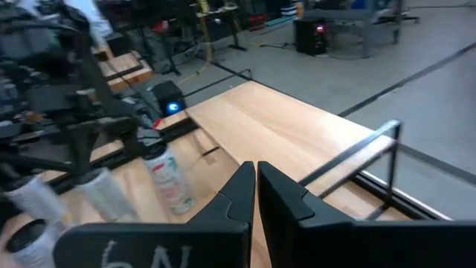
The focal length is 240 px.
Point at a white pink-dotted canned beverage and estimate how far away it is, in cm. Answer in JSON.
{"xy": [172, 184], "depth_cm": 42.6}
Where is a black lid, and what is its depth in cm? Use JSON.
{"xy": [27, 234], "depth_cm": 33.7}
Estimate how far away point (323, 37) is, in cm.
301.0
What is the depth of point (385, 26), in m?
2.992
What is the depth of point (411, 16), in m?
3.147
